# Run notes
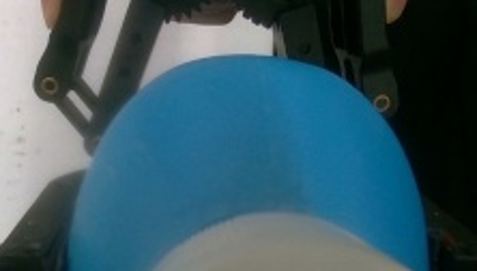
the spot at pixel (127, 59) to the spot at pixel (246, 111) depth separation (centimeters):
6
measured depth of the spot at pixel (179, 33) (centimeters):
36
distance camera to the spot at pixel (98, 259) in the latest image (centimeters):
7
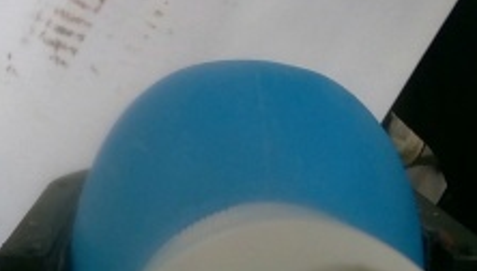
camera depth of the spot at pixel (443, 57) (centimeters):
44
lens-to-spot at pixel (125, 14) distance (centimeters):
35
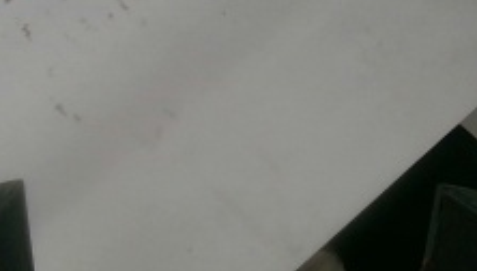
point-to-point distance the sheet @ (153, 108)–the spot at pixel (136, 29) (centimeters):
4
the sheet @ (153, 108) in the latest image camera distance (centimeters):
26
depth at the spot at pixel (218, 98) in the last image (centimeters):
27
